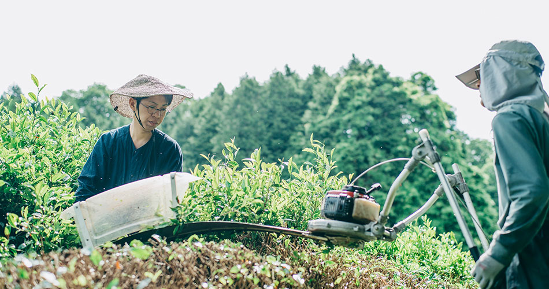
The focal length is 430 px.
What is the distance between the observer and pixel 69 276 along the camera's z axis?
218cm

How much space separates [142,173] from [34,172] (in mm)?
995

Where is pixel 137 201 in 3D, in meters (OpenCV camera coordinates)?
(-1.02, 0.42, 3.18)

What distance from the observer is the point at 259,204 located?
3.60 meters

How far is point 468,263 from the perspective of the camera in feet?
17.9

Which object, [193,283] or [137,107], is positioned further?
[137,107]

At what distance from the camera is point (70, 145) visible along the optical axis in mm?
5172

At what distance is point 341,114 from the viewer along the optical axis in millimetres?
24969

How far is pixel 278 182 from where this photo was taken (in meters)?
3.76

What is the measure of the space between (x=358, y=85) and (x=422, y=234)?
20447mm

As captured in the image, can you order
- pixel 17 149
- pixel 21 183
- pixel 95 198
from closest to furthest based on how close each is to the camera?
pixel 95 198, pixel 21 183, pixel 17 149

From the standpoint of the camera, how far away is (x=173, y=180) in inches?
127

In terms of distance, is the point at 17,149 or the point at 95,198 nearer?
the point at 95,198

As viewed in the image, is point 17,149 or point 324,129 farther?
point 324,129

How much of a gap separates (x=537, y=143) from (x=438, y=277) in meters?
2.84

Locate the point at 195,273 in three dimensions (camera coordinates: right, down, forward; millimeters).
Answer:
(-505, 823, 2730)

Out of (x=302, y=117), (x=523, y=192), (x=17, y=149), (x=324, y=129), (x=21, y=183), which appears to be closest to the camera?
(x=523, y=192)

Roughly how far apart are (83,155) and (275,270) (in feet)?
11.1

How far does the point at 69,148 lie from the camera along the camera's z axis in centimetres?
502

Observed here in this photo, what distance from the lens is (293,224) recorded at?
3.92 metres

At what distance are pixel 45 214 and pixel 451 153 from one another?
21.9 metres

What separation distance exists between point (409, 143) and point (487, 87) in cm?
2130

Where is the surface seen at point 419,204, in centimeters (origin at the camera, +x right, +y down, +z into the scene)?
(700, 289, 2062)
